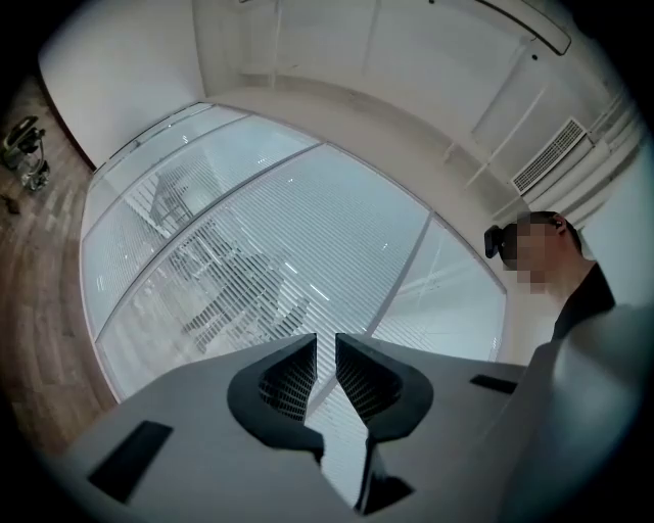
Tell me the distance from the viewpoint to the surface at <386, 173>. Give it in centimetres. 101.6 centimetres.
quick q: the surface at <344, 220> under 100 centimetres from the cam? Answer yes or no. yes
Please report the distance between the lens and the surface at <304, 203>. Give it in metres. 0.807 metres from the camera.
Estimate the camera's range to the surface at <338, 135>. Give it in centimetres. Approximately 108.7 centimetres.
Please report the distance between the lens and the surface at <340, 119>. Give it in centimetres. It's 101.8 centimetres away.
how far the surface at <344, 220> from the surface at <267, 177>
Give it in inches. approx 21.6 inches
